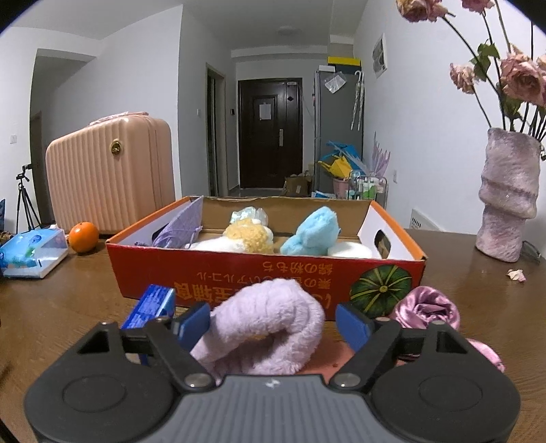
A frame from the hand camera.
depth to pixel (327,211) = 292 millimetres
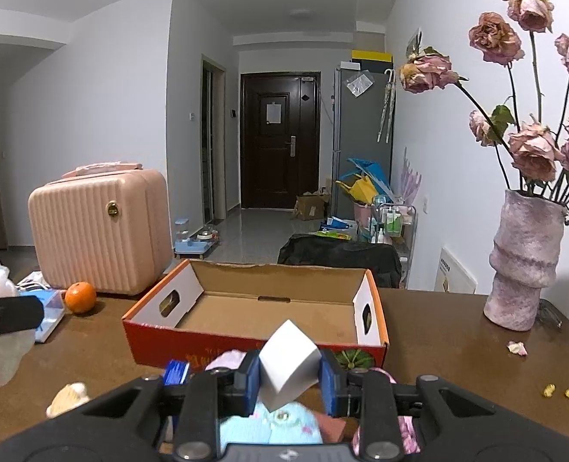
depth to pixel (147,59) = 2415 millimetres
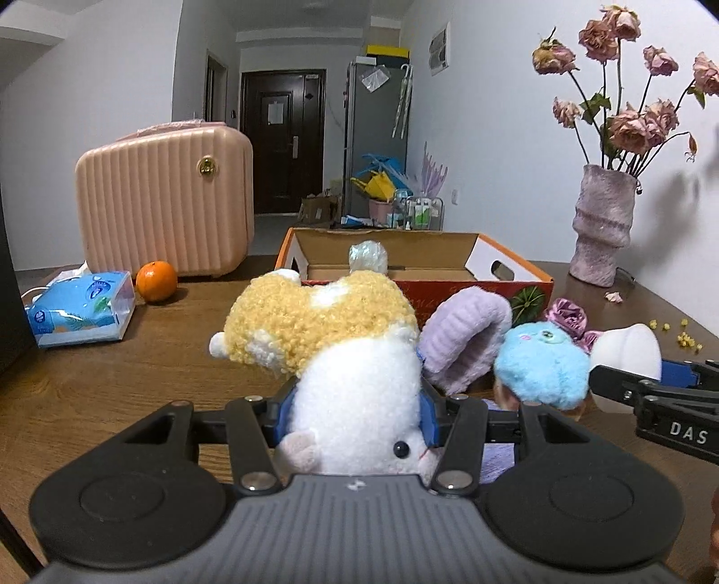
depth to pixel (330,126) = 4204 millimetres
